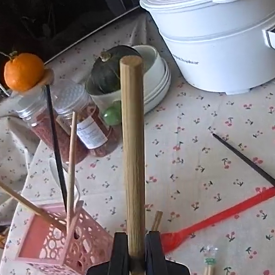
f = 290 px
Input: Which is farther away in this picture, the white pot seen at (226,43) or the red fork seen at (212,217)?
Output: The white pot is the more distant one.
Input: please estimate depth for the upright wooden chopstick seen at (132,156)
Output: It's about 9 centimeters away.
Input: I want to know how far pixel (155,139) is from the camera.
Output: About 47 centimeters.
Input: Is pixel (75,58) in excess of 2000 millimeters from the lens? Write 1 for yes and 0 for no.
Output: 0
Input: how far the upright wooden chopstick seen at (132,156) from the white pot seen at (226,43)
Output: ~34 centimeters
